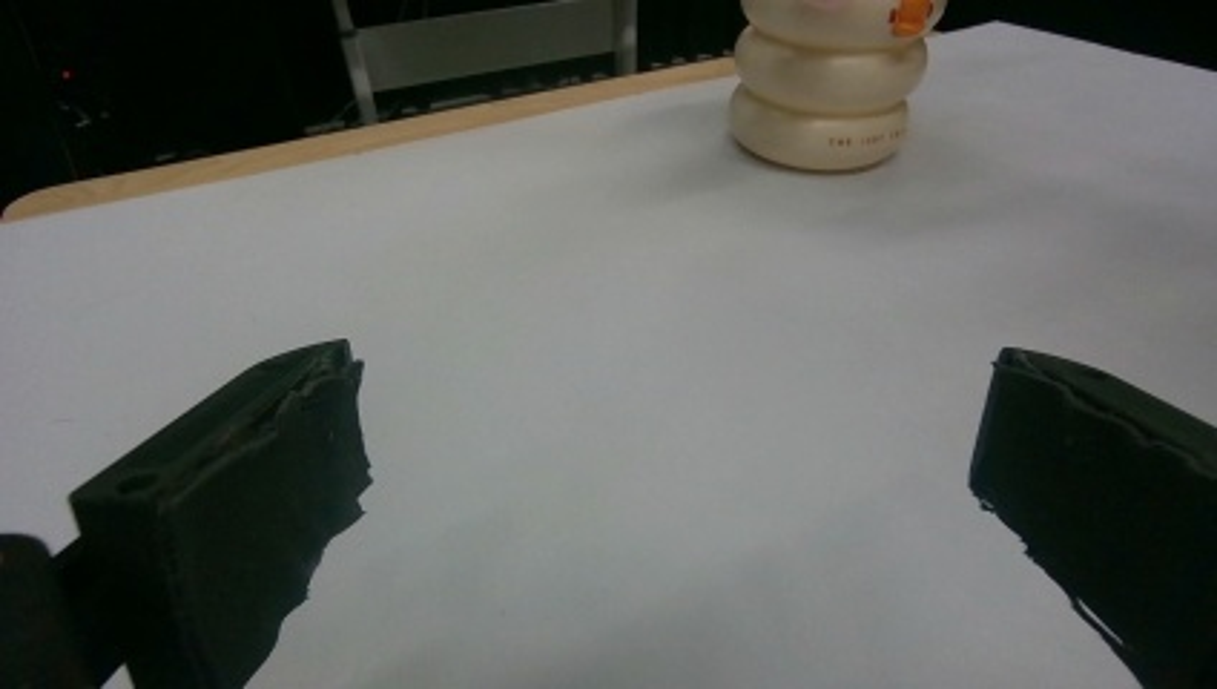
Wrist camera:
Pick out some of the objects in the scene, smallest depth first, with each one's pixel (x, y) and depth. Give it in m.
1. cream ribbed bottle: [825, 84], 0.317 m
2. gray metal chair: [469, 44], 1.652 m

